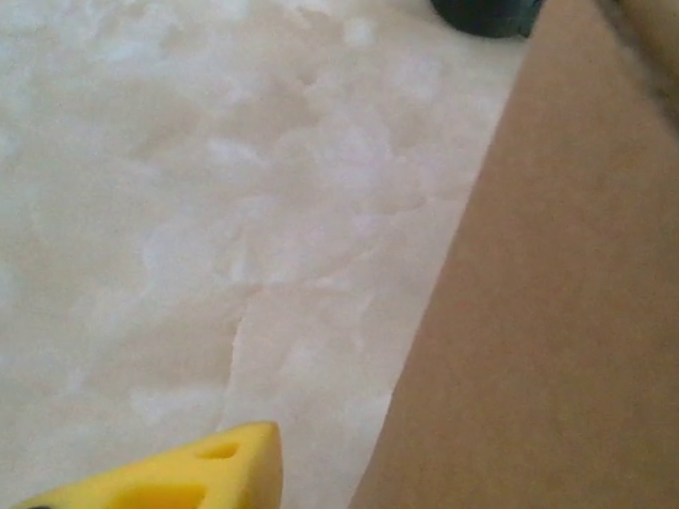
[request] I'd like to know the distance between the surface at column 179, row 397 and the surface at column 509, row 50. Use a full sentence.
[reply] The distance separating the surface at column 179, row 397 and the surface at column 509, row 50 is roughly 0.19m.
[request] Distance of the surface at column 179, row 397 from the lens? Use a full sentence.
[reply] Looking through the camera, the surface at column 179, row 397 is about 0.16m away.
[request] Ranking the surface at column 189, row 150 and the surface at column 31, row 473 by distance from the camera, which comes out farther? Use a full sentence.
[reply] Of the surface at column 189, row 150 and the surface at column 31, row 473, the camera is farther from the surface at column 189, row 150.
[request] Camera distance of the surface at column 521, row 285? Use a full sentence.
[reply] The camera is separated from the surface at column 521, row 285 by 0.06m.
